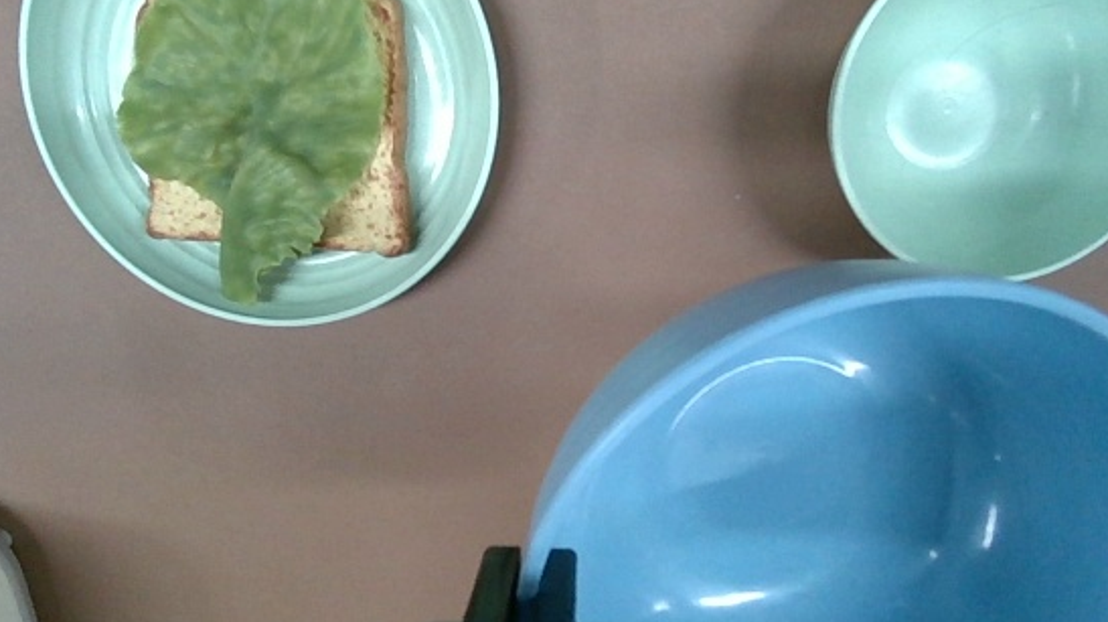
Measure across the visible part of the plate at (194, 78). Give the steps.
Physical span ≈ 19.9 cm
Endpoints: (21, 78), (497, 78)
Span in the image = 497 − 21 = 476 px
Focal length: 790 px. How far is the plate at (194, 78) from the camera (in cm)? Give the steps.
Distance = focal length × physical span / span in the image = 790 × 19.9 / 476 = 33.0 cm
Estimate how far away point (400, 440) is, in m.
0.398
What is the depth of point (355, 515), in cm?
41.0
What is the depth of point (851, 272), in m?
0.141
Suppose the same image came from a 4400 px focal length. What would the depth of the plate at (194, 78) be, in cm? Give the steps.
Distance = focal length × physical span / span in the image = 4400 × 19.9 / 476 = 183.9 cm
